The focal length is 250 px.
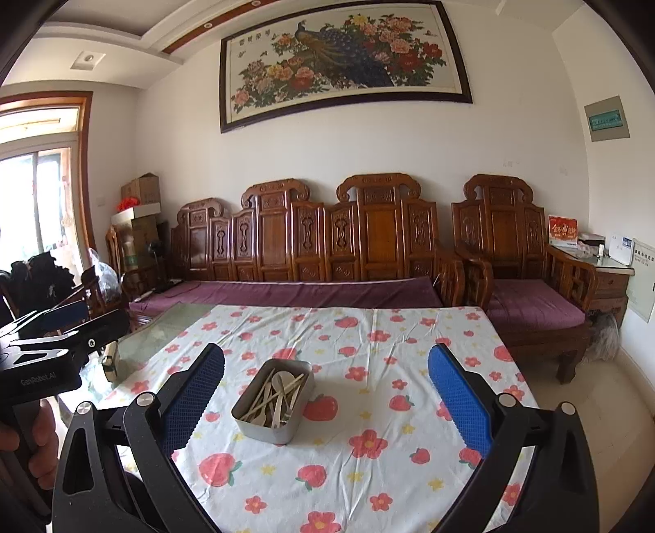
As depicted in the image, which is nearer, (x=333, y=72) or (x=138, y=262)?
(x=333, y=72)

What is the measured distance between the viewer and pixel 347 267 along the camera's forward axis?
155.9 cm

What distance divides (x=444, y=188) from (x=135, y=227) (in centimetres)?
235.2

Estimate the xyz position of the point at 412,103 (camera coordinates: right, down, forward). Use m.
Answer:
(0.549, -1.098, 1.263)

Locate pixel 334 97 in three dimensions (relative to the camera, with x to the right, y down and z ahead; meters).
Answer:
(0.053, -1.175, 1.353)

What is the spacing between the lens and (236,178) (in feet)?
5.619

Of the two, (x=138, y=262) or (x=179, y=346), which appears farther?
(x=138, y=262)

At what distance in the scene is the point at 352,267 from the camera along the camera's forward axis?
5.090 feet

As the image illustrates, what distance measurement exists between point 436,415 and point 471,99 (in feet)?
5.713

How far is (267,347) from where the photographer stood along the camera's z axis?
0.732 meters

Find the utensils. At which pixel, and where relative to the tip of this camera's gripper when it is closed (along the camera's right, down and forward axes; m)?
[279,396], offset (-0.104, 0.225, 0.374)

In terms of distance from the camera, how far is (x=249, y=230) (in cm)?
172.2

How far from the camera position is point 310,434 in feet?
1.374

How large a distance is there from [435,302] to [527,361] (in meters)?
0.549

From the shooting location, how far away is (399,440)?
0.380 m

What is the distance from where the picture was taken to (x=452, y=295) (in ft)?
3.165

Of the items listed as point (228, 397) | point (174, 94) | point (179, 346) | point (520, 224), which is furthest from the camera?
point (174, 94)

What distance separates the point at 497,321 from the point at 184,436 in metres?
1.108
